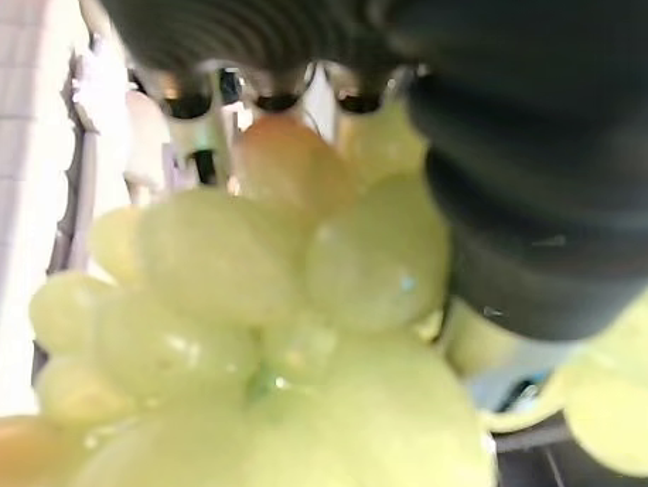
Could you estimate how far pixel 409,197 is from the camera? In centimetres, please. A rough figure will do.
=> That's 8 cm.
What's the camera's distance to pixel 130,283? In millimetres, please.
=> Maybe 92 mm.
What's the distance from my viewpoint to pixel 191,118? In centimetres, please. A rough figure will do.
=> Its depth is about 11 cm.
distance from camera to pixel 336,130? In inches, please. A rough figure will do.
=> The depth is 4 in.
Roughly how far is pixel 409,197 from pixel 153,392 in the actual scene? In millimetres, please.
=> Somewhere around 59 mm.
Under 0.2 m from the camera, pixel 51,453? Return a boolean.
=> true
